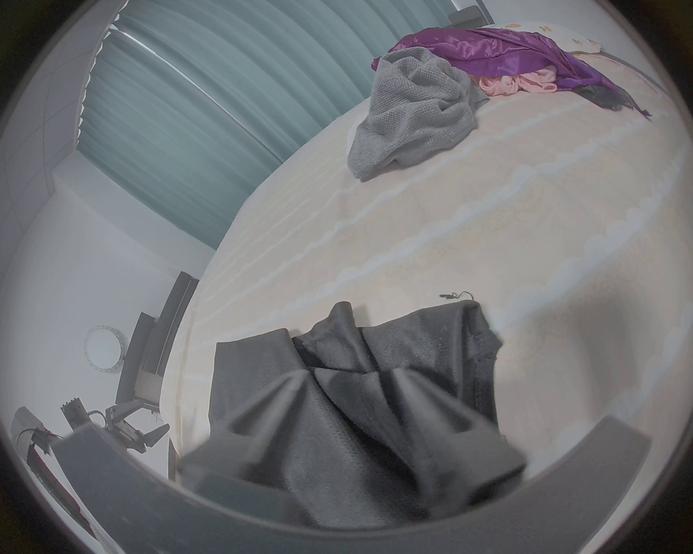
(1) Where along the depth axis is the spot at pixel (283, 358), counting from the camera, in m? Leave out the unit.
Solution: 0.111
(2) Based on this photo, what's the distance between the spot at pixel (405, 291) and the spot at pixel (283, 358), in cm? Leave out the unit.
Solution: 9.2
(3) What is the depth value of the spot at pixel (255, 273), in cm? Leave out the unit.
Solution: 32.4
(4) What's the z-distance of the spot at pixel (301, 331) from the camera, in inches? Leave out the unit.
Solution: 6.7
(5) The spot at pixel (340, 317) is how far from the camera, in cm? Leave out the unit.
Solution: 12.0
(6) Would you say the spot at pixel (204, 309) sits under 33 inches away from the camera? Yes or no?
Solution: Yes.
